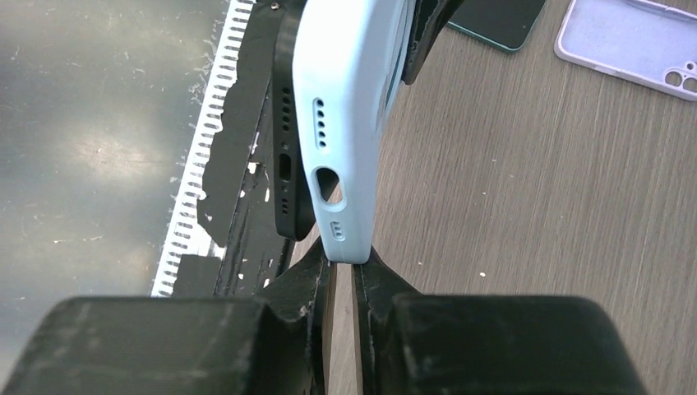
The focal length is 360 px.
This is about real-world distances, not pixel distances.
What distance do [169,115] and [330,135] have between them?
0.376 meters

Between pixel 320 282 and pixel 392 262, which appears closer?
pixel 320 282

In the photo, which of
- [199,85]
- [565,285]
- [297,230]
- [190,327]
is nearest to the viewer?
[190,327]

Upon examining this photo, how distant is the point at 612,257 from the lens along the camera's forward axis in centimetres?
34.2

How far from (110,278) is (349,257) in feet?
1.264

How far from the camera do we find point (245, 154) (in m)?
0.377

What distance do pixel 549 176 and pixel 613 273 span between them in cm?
11.1

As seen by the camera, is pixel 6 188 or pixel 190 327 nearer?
pixel 190 327

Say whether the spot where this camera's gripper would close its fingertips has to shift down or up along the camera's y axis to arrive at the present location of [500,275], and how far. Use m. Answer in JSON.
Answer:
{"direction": "down", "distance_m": 0.059}

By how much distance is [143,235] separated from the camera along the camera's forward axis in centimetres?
38.1

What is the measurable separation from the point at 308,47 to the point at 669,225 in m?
0.422

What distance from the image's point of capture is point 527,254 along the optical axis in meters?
0.349

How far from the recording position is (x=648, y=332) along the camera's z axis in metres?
0.335

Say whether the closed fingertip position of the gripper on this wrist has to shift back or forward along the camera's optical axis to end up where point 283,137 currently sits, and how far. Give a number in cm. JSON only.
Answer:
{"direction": "back", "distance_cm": 6.3}

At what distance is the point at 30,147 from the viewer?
39.8cm

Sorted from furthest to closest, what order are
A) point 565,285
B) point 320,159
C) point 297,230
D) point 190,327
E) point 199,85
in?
point 199,85
point 565,285
point 297,230
point 320,159
point 190,327

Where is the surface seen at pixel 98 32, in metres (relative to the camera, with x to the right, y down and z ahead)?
(-0.287, -0.189, 0.400)

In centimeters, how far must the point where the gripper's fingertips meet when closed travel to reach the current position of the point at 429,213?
22.6

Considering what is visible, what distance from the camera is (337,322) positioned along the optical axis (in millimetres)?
361

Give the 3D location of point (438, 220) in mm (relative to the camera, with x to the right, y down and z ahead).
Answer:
(89, 22, 359)

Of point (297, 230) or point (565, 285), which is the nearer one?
point (297, 230)

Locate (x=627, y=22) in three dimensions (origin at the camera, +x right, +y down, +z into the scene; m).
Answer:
(0.277, -0.176, 0.352)

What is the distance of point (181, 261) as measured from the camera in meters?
0.375

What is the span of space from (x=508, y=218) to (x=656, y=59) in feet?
0.699

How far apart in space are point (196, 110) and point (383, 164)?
21.0 cm

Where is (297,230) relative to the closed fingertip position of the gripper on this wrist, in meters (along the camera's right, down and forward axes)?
(-0.013, -0.007, -0.038)

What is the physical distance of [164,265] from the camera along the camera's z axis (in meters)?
0.377
